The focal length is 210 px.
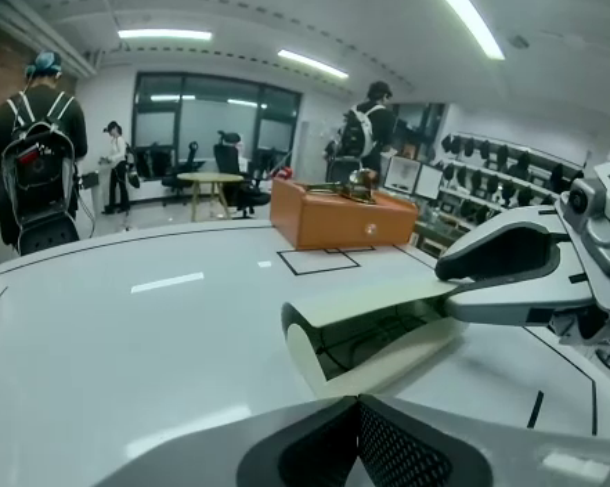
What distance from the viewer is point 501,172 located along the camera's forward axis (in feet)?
6.46

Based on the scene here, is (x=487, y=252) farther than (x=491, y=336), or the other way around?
(x=491, y=336)

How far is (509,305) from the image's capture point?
81 mm

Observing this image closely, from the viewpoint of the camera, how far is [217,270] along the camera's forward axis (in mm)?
233

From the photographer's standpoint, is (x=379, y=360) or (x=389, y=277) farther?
(x=389, y=277)

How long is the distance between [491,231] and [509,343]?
0.14 metres

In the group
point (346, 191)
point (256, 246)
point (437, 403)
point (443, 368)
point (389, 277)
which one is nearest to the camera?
point (437, 403)

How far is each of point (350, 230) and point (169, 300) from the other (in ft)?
0.83

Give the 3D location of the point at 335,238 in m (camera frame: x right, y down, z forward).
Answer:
(0.045, -0.008, 0.316)

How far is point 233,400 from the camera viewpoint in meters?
0.10

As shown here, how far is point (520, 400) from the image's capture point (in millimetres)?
77

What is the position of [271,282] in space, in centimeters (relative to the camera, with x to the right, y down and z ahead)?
(-3.5, 4.0, 21.9)

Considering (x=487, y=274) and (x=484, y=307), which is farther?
(x=487, y=274)

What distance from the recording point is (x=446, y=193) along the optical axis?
2735 mm

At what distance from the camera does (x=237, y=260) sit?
256 millimetres

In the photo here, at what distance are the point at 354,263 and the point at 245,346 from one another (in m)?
0.19

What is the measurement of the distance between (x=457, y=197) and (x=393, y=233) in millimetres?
3090

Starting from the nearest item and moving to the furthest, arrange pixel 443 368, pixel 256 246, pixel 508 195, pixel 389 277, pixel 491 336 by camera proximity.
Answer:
pixel 443 368
pixel 491 336
pixel 389 277
pixel 256 246
pixel 508 195

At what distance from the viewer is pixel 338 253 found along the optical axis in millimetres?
306

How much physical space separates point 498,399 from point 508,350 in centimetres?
7.8

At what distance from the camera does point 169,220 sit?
3.25 meters

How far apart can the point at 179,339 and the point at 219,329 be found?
0.03 meters

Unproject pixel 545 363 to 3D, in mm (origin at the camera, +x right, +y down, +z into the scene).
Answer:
(256, 119, 104)
